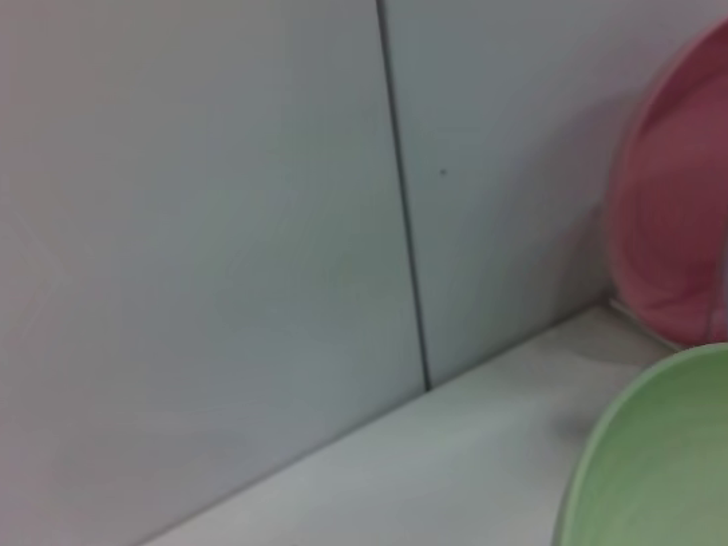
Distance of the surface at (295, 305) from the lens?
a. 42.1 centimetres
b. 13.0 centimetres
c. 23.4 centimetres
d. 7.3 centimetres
a
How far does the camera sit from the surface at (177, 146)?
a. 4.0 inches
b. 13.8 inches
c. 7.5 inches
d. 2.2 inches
b
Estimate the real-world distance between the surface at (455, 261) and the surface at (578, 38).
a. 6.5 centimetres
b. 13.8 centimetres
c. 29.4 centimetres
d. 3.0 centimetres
b
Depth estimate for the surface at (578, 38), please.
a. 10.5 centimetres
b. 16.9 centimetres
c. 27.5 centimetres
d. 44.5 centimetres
d
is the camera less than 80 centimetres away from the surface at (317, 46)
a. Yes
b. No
a
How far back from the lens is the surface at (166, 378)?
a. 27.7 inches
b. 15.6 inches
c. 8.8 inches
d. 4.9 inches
b
